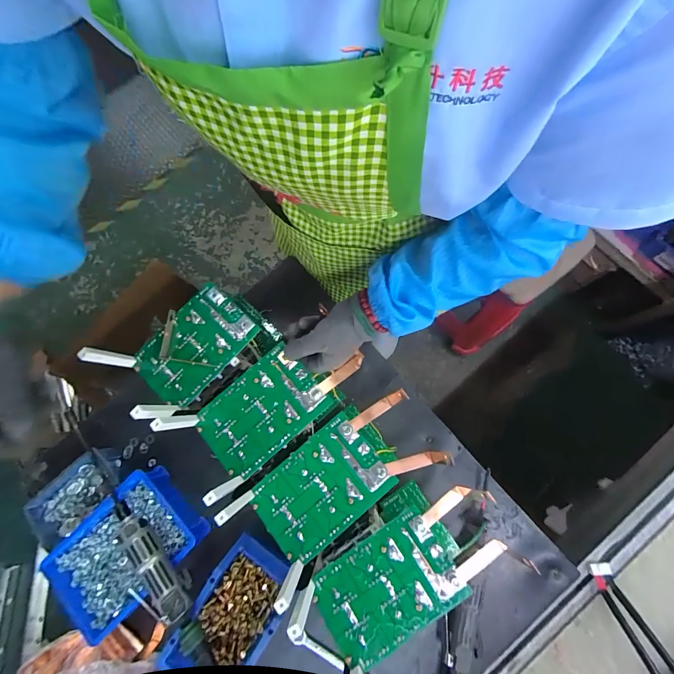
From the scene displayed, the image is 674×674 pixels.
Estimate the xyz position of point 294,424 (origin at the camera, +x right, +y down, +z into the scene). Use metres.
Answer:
(-0.057, 0.116, 0.437)

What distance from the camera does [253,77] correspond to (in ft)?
0.549

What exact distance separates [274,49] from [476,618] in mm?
649

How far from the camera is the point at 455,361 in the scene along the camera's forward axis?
4.199ft

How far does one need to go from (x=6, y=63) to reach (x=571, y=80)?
0.374m

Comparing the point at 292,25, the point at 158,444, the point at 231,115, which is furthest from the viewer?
the point at 158,444

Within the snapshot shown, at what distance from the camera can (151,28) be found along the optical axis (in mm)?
190

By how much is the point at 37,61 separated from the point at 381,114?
0.279 meters

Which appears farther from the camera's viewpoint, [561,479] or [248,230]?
[248,230]

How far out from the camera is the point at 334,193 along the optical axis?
0.829ft

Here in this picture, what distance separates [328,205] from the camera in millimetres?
292

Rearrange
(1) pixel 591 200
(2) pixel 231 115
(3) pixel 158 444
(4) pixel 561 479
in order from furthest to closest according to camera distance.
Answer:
(4) pixel 561 479, (3) pixel 158 444, (1) pixel 591 200, (2) pixel 231 115

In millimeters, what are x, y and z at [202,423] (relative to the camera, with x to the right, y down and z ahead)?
(-182, 117, 446)

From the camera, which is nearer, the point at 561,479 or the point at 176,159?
the point at 561,479

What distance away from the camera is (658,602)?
0.469 meters

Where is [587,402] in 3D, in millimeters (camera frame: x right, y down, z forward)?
(935, 244, 1229)

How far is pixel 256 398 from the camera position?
44.9 cm

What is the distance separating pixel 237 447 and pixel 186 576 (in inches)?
7.67

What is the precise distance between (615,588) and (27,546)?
92.8 centimetres

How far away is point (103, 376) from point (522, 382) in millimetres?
1437

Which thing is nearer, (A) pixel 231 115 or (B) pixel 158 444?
(A) pixel 231 115

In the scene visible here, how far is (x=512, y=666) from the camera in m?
0.473

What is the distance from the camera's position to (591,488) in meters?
1.112
